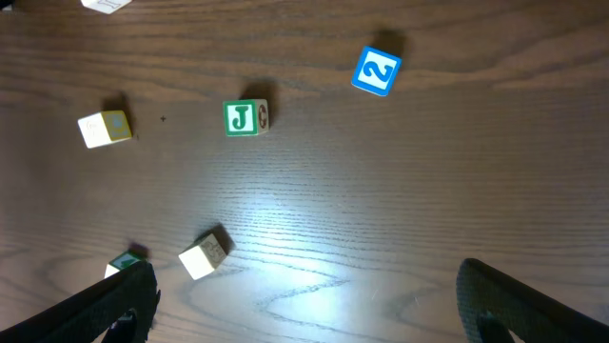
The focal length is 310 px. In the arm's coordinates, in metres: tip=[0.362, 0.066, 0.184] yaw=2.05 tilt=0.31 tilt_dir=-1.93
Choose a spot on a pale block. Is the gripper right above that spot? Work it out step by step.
Pale block: at (204, 255)
Spot straight below the gripper: (347, 166)
Error right in the picture ≈ -0.135 m
Error up in the picture ≈ -0.091 m
Picture right, in the arm's axes = (cos(yaw), sin(yaw)) = (cos(2.05), sin(2.05)) = (-0.461, 0.887)
Picture up, in the arm's axes = (-sin(yaw), cos(yaw)) = (-0.887, -0.461)
Move = error right × picture right + error up × picture up = -0.135 × (-0.461, 0.887) + (-0.091) × (-0.887, -0.461) = (0.143, -0.078) m
Target = tip + move = (0.362, 0.066) + (0.143, -0.078) = (0.505, -0.012) m
Distance to move = √(0.143² + (-0.078)²) = 0.163 m
Lined up (within 0.02 m)? 0.163 ≥ 0.02, so no
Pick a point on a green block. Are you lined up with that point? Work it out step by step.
Green block: at (245, 112)
Spot straight below the gripper: (347, 166)
Error right in the picture ≈ -0.085 m
Error up in the picture ≈ 0.047 m
Picture right, in the arm's axes = (cos(yaw), sin(yaw)) = (cos(2.05), sin(2.05)) = (-0.461, 0.887)
Picture up, in the arm's axes = (-sin(yaw), cos(yaw)) = (-0.887, -0.461)
Move = error right × picture right + error up × picture up = -0.085 × (-0.461, 0.887) + 0.047 × (-0.887, -0.461) = (-0.003, -0.097) m
Target = tip + move = (0.362, 0.066) + (-0.003, -0.097) = (0.359, -0.031) m
Distance to move = √((-0.003)² + (-0.097)²) = 0.097 m
Lined up (within 0.02 m)? 0.097 ≥ 0.02, so no
